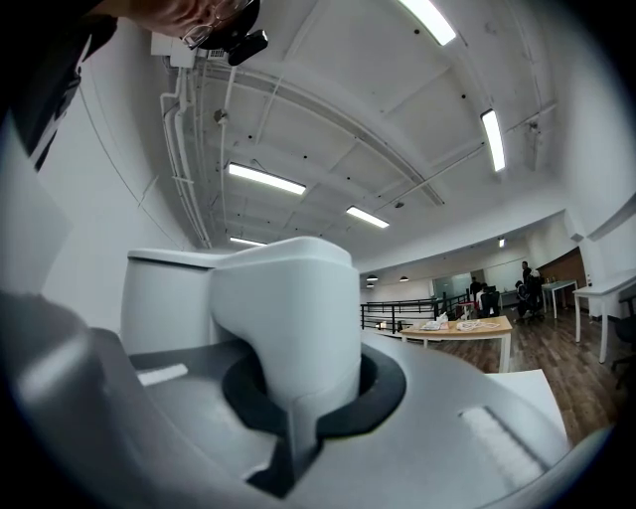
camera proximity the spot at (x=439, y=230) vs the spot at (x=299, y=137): the spot at (x=299, y=137)
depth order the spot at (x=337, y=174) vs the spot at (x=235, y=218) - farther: the spot at (x=235, y=218)
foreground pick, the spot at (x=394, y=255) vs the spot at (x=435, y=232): the spot at (x=435, y=232)
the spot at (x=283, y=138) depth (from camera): 2.05 meters
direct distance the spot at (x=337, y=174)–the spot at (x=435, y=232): 2.78 meters
